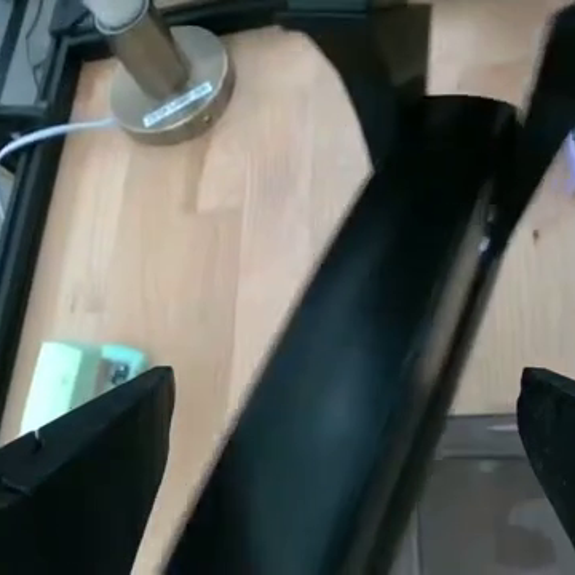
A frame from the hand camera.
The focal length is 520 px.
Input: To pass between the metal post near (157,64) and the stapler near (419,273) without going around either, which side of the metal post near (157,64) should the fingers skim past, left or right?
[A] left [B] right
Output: [B] right
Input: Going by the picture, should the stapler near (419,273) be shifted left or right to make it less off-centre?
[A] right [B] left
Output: [B] left
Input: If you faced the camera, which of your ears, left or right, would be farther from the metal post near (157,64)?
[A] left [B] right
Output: [A] left
